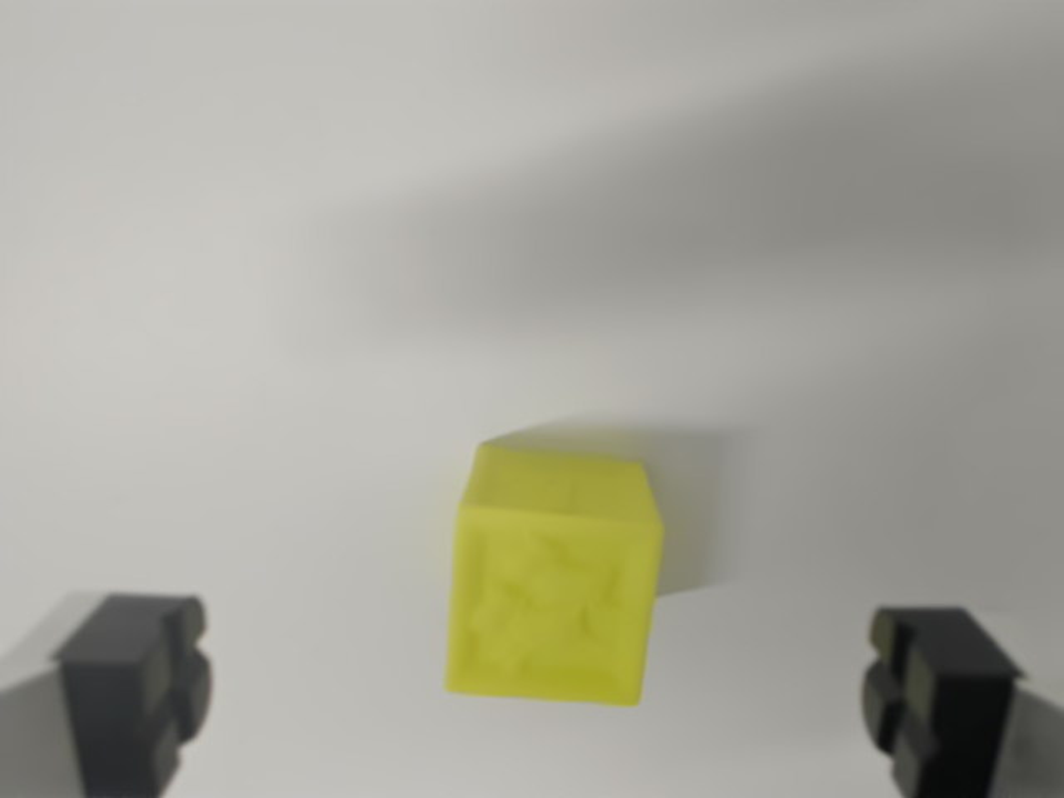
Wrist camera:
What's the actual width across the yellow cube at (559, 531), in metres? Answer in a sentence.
In reality, the yellow cube at (559, 531) is 0.05 metres wide.

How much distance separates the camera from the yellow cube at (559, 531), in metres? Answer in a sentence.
Along the camera's viewing axis, the yellow cube at (559, 531) is 0.22 metres out.

